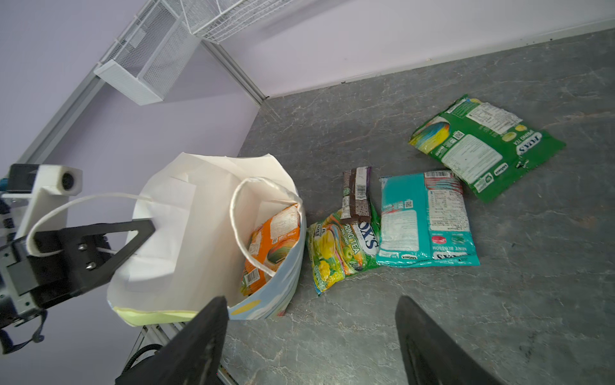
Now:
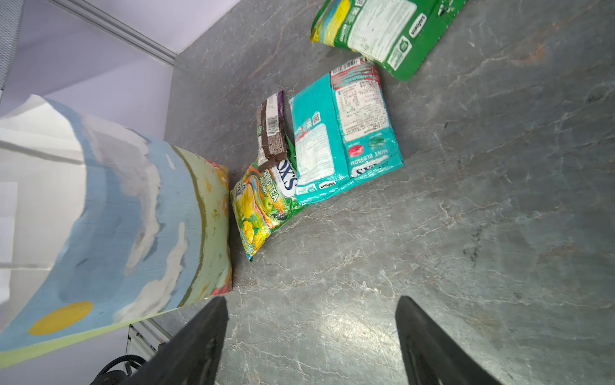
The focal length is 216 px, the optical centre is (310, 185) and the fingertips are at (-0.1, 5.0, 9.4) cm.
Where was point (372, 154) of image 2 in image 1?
[453, 247]
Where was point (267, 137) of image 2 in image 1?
[355, 200]
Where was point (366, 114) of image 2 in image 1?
[451, 216]
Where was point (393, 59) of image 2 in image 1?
[479, 185]
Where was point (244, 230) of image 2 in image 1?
[320, 268]
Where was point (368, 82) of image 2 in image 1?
[455, 193]
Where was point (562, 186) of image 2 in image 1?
[603, 322]
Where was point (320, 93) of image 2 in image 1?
[414, 186]
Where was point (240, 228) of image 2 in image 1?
[314, 264]
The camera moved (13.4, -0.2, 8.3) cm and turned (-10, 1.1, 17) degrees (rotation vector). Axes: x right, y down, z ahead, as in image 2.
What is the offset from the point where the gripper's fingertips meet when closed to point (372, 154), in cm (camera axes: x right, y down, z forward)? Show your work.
In image 1: (453, 247)
Lens distortion: small
Corrected for the turn = (453, 247) rotated by (10, -1.1, -17) degrees = (451, 166)
Parallax in x = 451 − 372 = 79 px
Pixels from centre = 451 − 310 = 141 px
Depth = (focal length × move right − pixels from centre × move ahead) / parallax = (216 × 13.4 − 141 × 8.3) / 79 = (2894.4 − 1170.3) / 79 = 1724.1 / 79 = 21.8 cm
Right of the camera ≈ 6.3 cm
Down from the camera ≈ -2.9 cm
From the fingertips = (right, down, depth) − fingertips = (6.3, -2.9, 21.8) − (-0.1, 5.0, 9.4) = (6.4, -7.9, 12.4) cm
Between the fingers? no
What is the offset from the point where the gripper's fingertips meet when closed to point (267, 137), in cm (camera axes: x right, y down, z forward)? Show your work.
In image 1: (355, 200)
Lens distortion: small
Corrected for the turn = (355, 200) rotated by (10, -1.1, -17) degrees = (348, 149)
Parallax in x = 348 − 267 = 81 px
Pixels from centre = 348 − 310 = 38 px
Depth = (focal length × move right − pixels from centre × move ahead) / parallax = (216 × 13.4 − 38 × 8.3) / 81 = (2894.4 − 315.4) / 81 = 2579 / 81 = 31.8 cm
Right of the camera ≈ -6.3 cm
Down from the camera ≈ -6.6 cm
From the fingertips = (right, down, depth) − fingertips = (-6.3, -6.6, 31.8) − (-0.1, 5.0, 9.4) = (-6.2, -11.6, 22.4) cm
Between the fingers? no
